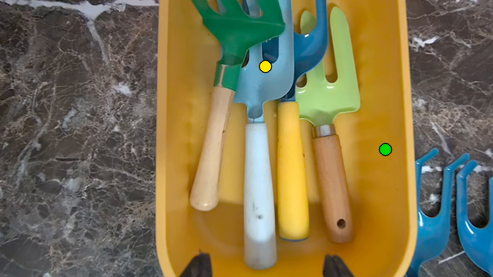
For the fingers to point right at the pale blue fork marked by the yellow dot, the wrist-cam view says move up.
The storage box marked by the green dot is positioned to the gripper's right.
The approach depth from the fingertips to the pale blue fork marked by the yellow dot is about 14.8 cm.
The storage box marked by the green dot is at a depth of 19.8 cm.
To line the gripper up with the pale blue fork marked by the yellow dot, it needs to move 0.3 cm to the left.
